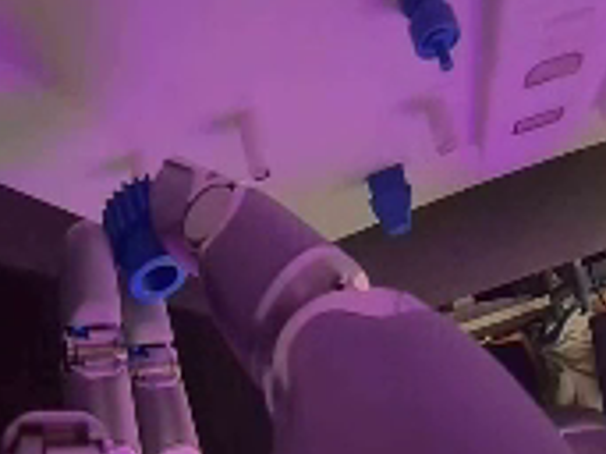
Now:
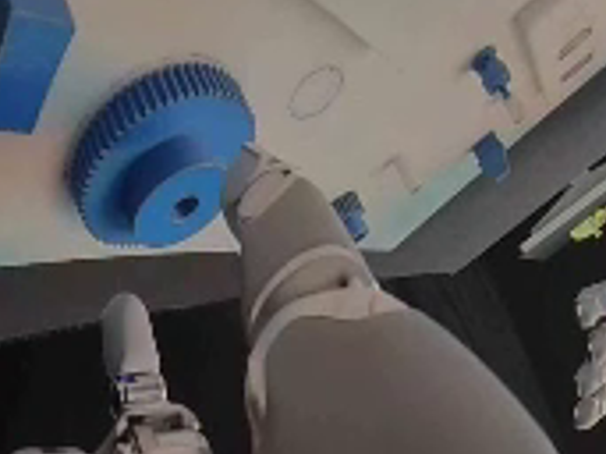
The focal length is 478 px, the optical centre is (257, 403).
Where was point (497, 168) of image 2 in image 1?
[396, 219]
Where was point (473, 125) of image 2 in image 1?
[378, 131]
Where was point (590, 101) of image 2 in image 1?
[522, 197]
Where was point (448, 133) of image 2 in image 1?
[339, 118]
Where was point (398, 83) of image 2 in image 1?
out of view
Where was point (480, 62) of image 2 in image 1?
out of view
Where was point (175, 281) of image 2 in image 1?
out of view
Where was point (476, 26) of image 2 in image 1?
out of view
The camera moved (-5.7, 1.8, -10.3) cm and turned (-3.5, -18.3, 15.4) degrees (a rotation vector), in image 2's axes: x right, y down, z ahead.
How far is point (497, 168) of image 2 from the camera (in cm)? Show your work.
Match in image 1: (396, 219)
Lens distortion: too large to triangulate
Estimated depth ≈ 28.8 cm
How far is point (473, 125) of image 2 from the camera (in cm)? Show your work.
Match in image 1: (378, 131)
Lens distortion: too large to triangulate
Estimated depth ≈ 26.4 cm
